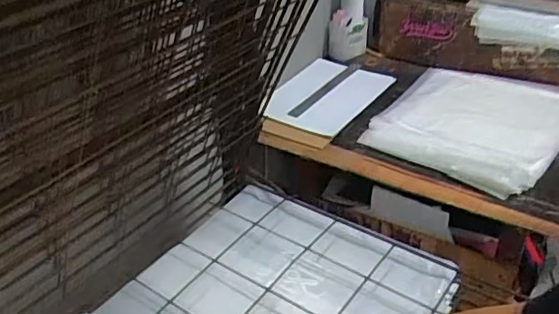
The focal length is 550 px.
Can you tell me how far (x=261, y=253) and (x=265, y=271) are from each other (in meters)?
0.040

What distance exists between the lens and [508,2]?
4.332ft

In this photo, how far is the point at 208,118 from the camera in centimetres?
86.3

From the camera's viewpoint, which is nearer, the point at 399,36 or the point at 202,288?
the point at 202,288

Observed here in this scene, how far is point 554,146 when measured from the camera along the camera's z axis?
109.3 centimetres

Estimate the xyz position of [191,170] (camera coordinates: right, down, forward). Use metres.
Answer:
(-0.145, 0.022, 0.903)

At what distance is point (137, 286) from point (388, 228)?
655mm

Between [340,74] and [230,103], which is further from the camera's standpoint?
[340,74]

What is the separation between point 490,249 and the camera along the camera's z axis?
125.6cm

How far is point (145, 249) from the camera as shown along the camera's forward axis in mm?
880

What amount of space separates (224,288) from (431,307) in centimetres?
29.5

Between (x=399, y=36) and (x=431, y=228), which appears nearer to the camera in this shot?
(x=431, y=228)

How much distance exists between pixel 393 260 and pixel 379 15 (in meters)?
0.771

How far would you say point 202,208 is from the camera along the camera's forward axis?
0.953 metres

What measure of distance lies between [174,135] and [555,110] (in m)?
0.823

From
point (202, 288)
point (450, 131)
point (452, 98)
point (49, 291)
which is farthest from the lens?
point (452, 98)

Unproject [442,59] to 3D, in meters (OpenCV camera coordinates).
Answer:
(0.394, -0.236, 1.368)

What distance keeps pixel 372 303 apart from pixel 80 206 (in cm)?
42.7

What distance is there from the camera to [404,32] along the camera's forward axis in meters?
1.398

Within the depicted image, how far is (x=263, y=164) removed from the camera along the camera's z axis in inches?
56.89

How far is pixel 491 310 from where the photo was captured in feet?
1.526

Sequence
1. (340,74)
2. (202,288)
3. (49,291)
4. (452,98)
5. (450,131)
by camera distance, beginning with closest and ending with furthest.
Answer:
(49,291)
(202,288)
(450,131)
(452,98)
(340,74)

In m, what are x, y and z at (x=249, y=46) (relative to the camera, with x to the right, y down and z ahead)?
(-0.042, -0.155, 0.777)
